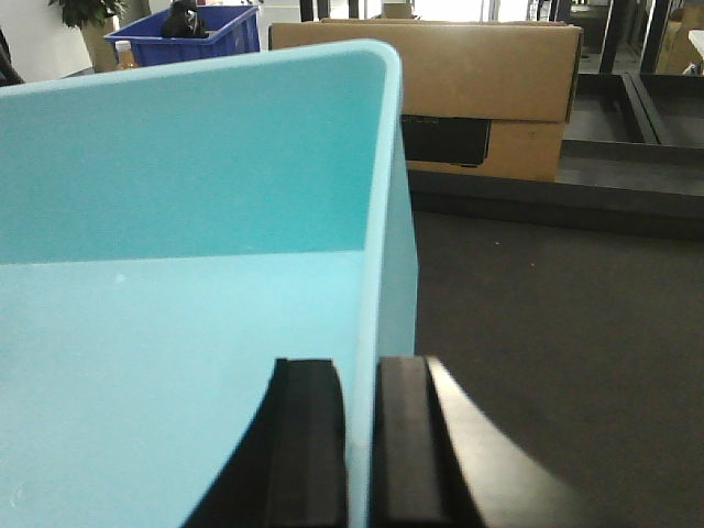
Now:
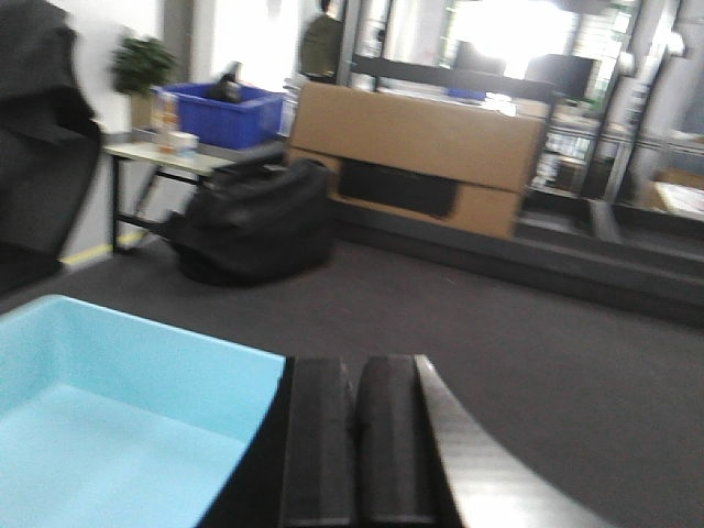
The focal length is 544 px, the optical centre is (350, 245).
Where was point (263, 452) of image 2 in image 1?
on the gripper
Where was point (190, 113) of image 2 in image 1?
[150, 57]
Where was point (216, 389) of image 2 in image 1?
hidden
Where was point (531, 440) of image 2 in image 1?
[647, 475]
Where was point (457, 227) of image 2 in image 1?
[494, 174]
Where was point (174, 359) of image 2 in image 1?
hidden
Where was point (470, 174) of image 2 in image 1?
[502, 109]
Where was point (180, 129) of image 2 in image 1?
hidden
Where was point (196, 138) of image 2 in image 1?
hidden
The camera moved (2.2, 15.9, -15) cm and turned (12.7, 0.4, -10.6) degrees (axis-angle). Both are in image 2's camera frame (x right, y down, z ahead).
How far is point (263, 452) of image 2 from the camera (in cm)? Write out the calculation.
Same point in image 1: it moves with the camera, so can't triangulate
Estimated depth: about 8.0 cm
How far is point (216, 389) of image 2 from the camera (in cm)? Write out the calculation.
Same point in image 1: hidden, so can't triangulate
Estimated depth: about 51.8 cm
